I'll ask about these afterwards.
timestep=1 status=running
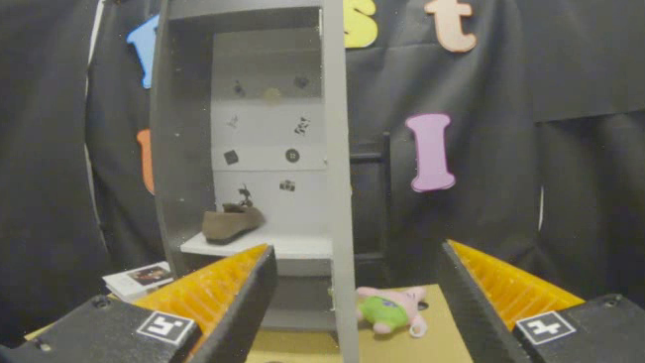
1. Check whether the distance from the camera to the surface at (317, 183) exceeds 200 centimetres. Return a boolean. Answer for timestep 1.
False
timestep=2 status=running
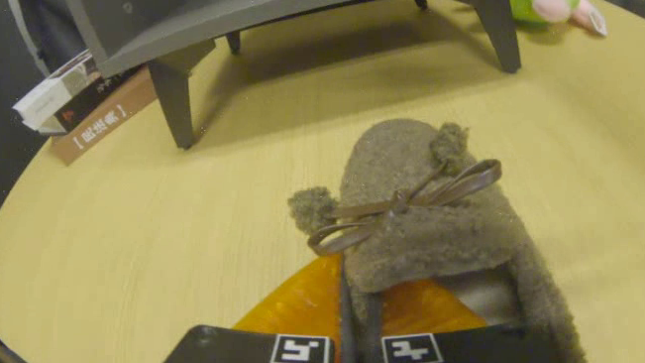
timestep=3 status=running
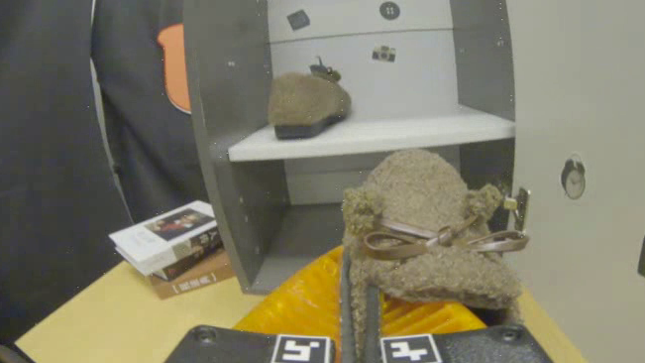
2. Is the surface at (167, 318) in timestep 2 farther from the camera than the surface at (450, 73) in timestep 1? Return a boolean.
False
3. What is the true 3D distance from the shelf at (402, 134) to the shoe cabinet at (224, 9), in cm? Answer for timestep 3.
Approx. 28.1 centimetres.
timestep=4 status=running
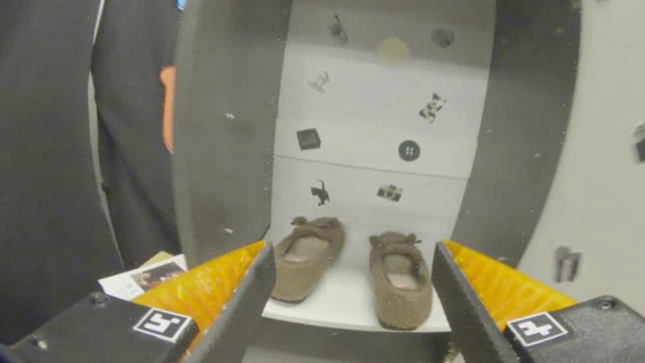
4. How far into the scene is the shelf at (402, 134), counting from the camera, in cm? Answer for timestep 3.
Approx. 35.6 centimetres.
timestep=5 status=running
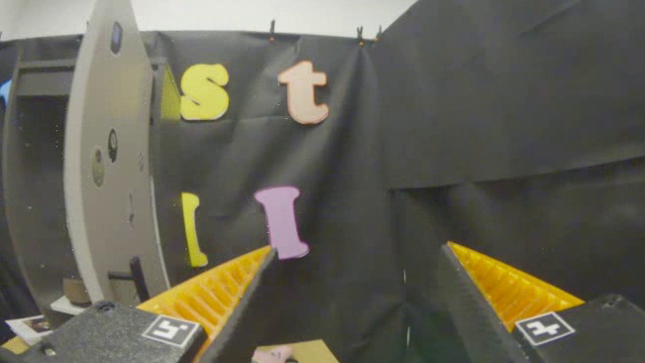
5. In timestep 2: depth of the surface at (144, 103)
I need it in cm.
Approx. 39.6 centimetres.
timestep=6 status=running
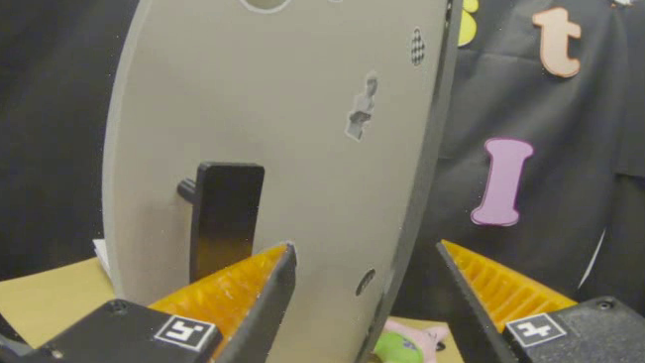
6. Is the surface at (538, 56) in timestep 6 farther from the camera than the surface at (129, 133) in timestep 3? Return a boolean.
False
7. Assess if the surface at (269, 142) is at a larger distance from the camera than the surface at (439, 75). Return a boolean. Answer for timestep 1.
False
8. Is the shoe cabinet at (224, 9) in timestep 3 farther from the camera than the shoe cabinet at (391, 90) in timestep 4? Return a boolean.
False
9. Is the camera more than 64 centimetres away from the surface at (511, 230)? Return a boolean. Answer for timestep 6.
True
